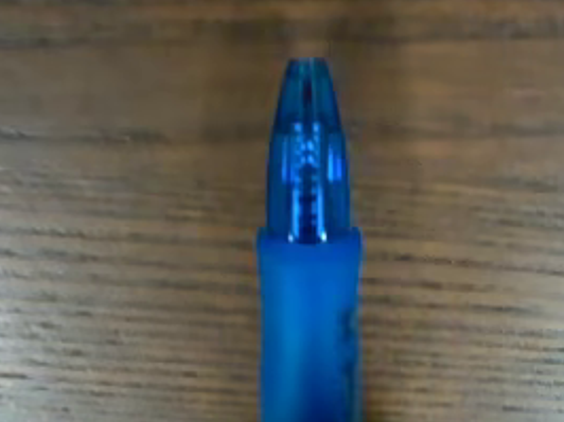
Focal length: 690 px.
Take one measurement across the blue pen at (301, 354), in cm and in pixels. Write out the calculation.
True span ≈ 1.1 cm
Edges: (261, 354), (357, 354)
Span in pixels = 357 - 261 = 96 px
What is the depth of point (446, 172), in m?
0.076
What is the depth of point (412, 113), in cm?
7.3
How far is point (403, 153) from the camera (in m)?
0.075
